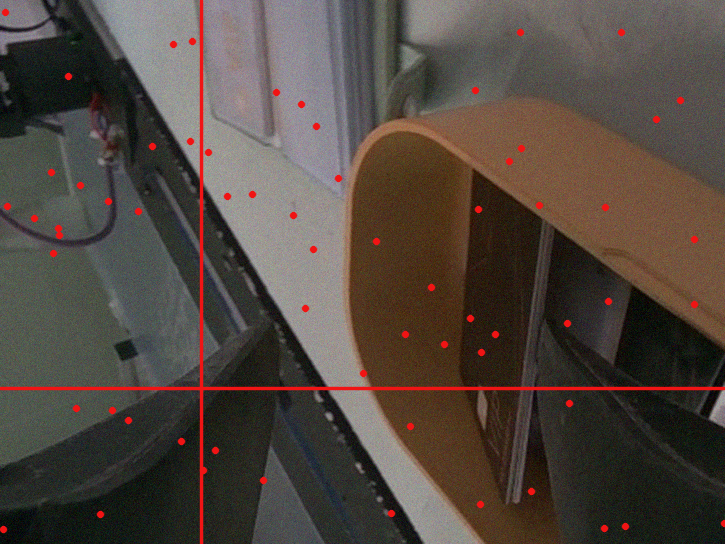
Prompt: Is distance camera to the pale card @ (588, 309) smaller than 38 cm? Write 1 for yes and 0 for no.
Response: 1

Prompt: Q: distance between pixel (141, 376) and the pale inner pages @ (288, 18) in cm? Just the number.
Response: 84.8

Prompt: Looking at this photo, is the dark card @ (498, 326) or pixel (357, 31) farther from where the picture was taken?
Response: pixel (357, 31)

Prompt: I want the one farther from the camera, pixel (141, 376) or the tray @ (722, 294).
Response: pixel (141, 376)

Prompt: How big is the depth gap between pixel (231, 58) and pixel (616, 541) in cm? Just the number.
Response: 22.4

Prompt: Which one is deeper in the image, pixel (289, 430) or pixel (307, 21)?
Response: pixel (289, 430)

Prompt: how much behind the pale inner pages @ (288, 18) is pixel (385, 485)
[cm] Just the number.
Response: 9.9

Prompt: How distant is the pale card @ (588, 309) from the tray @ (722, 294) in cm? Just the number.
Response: 5.0

